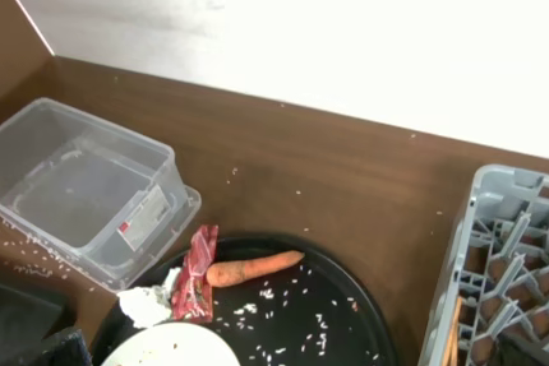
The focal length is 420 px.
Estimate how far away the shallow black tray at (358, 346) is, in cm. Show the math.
Actual size ≈ 20.2 cm
Edges: (217, 332), (387, 332)
Apparent size = 387 - 217 = 170 px
Distance = focal length * actual size / apparent size = 420 * 20.2 / 170 = 49.9 cm
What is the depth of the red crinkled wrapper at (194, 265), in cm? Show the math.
Actual size ≈ 11.6 cm
Edges: (191, 320), (196, 231)
Apparent size = sqrt((196 - 191)^2 + (320 - 231)^2) = 89 px
Distance = focal length * actual size / apparent size = 420 * 11.6 / 89 = 54.7 cm
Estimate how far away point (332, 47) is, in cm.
62.3
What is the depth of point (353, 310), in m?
0.501
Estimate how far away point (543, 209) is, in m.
0.505
